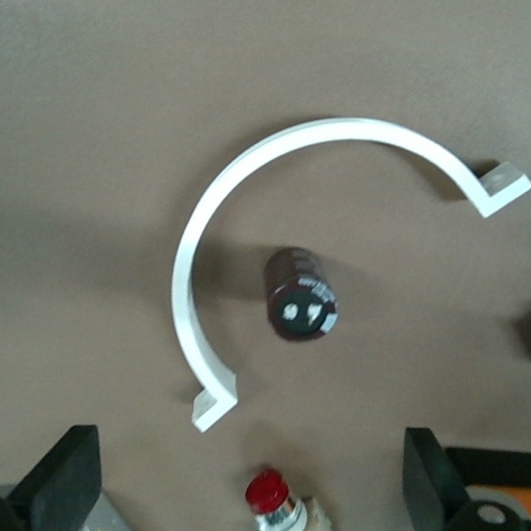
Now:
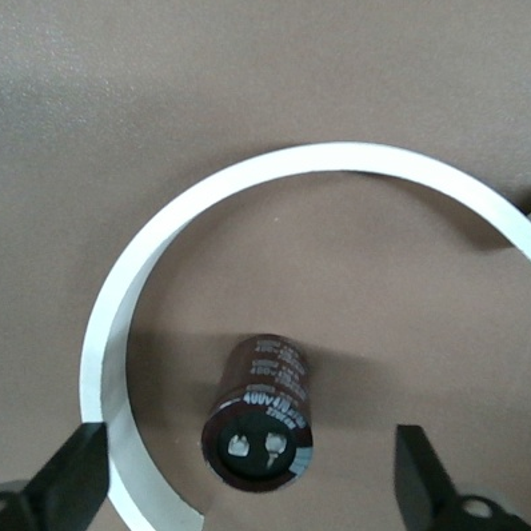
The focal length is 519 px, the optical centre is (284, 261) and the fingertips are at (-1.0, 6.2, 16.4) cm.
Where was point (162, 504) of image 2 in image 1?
[213, 361]
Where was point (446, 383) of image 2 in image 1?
[412, 289]
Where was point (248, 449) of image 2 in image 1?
[296, 314]
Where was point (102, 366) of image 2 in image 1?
[191, 260]
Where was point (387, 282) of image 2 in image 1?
[381, 217]
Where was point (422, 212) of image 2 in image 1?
[409, 172]
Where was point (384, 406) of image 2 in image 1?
[369, 302]
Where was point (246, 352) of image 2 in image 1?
[284, 257]
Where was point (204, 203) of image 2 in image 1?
[271, 155]
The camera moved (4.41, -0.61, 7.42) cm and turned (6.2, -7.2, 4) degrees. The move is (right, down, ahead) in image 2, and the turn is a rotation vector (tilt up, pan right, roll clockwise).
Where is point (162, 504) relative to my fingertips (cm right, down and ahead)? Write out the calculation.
In image 1: (213, 361)
Lens distortion: small
Corrected for the turn = (213, 361) rotated by (-6.2, 7.2, -4) degrees = (287, 422)
Shift in x = 287 - 162 = 125 px
Pixels from centre = 287 - 284 = 3 px
Depth = (focal length * move right - pixels from centre * move ahead) / shift = (519 * 4.41 - 3 * 7.42) / 125 = (2288.79 - 22.26) / 125 = 2266.53 / 125 = 18.1 cm
Right of the camera = (x - centre x) * depth / focal length = (162 - 284) * 18.1 / 519 = -4.3 cm
Down from the camera = (y - centre y) * depth / focal length = (504 - 261) * 18.1 / 519 = 8.5 cm
From the fingertips = (right, down, depth) - fingertips = (-4.3, 8.5, 18.1) - (-1.0, 6.2, 16.4) = (-3.3, 2.3, 1.7) cm
Would closing now pinch that exact spot? no
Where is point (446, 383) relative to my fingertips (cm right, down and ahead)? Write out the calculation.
In image 1: (412, 289)
Lens distortion: small
Corrected for the turn = (412, 289) rotated by (-6.2, 7.2, -4) degrees = (489, 336)
Shift in y = 336 - 383 = -47 px
Pixels from centre = 336 - 261 = 75 px
Depth = (focal length * move down - pixels from centre * move ahead) / shift = (519 * (-0.61) - 75 * 7.42) / (-47) = (-316.59 - 556.5) / (-47) = -873.09 / (-47) = 18.6 cm
Right of the camera = (x - centre x) * depth / focal length = (446 - 284) * 18.6 / 519 = 5.8 cm
Down from the camera = (y - centre y) * depth / focal length = (383 - 261) * 18.6 / 519 = 4.4 cm
From the fingertips = (right, down, depth) - fingertips = (5.8, 4.4, 18.6) - (-1.0, 6.2, 16.4) = (6.8, -1.8, 2.2) cm
Would closing now pinch that exact spot? no
